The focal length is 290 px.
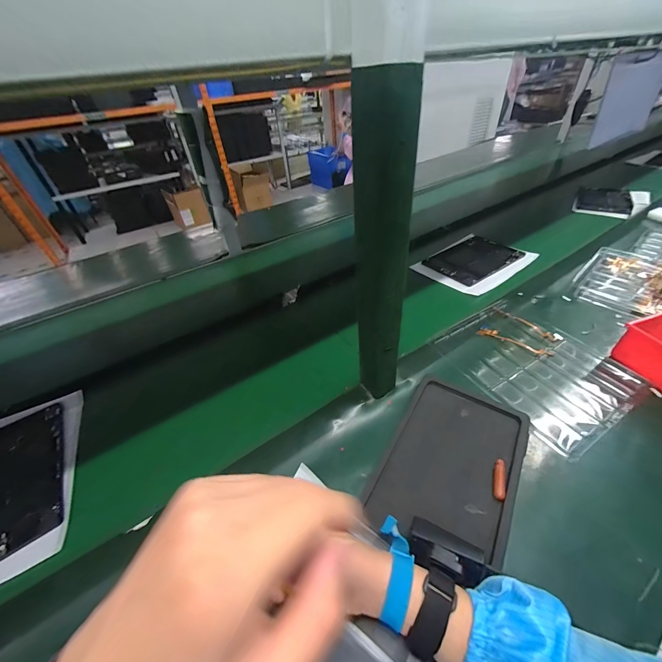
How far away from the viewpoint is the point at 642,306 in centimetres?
59.4

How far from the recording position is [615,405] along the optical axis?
442mm

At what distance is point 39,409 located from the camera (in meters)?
0.521

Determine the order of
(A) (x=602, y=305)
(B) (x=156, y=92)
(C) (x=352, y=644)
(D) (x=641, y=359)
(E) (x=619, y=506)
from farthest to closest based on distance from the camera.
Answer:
1. (B) (x=156, y=92)
2. (A) (x=602, y=305)
3. (D) (x=641, y=359)
4. (E) (x=619, y=506)
5. (C) (x=352, y=644)

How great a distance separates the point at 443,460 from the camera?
39.2 centimetres

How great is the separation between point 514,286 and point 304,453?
0.596m

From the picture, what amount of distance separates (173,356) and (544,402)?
0.724 m

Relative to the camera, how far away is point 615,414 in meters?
0.429

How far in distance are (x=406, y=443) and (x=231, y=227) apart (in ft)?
2.593

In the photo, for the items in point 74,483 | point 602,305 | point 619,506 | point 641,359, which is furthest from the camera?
point 602,305

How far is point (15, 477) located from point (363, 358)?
539mm

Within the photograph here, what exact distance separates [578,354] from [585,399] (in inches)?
4.17

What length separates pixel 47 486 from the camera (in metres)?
0.407

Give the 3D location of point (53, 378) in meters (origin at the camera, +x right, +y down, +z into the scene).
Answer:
(-0.765, 0.132, 0.803)

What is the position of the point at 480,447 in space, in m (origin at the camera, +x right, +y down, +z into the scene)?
(0.204, 0.159, 0.399)

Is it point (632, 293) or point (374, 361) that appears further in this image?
point (632, 293)

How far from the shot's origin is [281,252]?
1.072 m

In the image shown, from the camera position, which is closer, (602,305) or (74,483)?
(74,483)

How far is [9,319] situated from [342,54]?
1.164m

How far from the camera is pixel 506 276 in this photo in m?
0.709

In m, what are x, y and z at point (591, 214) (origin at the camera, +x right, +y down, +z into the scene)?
(0.831, -0.371, 0.930)

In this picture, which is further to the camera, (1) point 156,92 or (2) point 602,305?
(1) point 156,92

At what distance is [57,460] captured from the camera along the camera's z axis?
440mm
